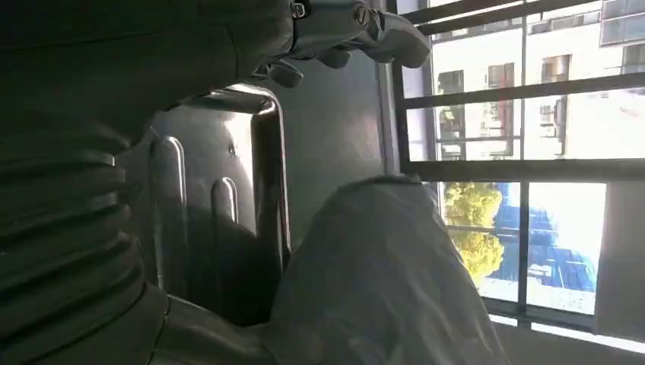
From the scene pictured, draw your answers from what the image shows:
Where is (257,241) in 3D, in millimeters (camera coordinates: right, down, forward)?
(-52, 42, 239)

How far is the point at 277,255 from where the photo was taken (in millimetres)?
249

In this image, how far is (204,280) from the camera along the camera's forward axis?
0.653 feet

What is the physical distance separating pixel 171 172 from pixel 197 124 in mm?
34

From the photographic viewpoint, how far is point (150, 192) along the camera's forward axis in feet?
0.559

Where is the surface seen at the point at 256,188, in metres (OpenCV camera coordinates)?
(-0.052, 0.003, 0.237)

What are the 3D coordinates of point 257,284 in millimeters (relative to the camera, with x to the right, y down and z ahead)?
(-52, 73, 239)

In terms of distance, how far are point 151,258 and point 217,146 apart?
3.02 inches

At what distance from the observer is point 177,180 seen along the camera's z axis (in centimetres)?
18.4

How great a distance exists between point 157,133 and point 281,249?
0.400 ft

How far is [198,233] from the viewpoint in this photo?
196 mm

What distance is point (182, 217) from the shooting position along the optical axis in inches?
7.35

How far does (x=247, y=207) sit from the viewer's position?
0.230m

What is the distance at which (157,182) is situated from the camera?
0.570 ft

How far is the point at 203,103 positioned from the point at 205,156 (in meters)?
0.032

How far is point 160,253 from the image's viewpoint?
17.5 cm

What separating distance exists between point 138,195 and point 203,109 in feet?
0.212

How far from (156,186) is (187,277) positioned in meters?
0.057
